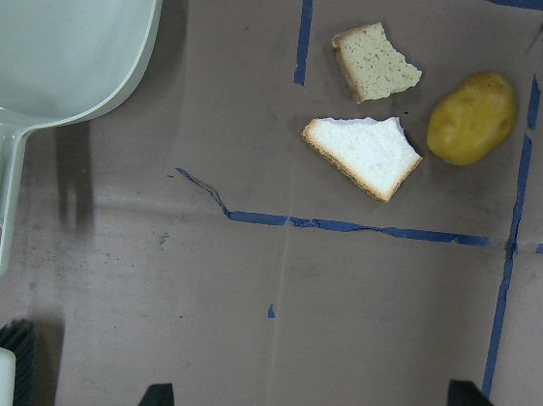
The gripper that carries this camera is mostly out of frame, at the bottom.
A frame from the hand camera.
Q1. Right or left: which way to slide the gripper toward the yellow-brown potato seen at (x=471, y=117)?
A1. Right.

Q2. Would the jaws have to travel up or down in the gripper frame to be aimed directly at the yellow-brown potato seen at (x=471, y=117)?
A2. Up.

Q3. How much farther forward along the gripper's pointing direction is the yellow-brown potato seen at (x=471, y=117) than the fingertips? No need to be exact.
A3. Approx. 26 cm.

